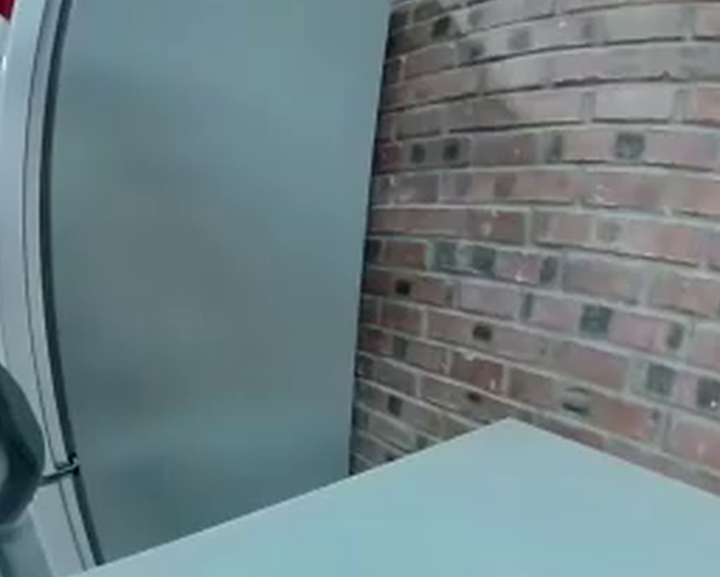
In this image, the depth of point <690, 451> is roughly 39.8 centimetres.
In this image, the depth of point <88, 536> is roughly 47.3 centimetres.
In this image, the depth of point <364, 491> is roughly 36.9 centimetres.
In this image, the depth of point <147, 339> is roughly 54.8 centimetres.
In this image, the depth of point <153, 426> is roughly 55.5 centimetres.
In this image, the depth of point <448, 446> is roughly 47.3 centimetres.
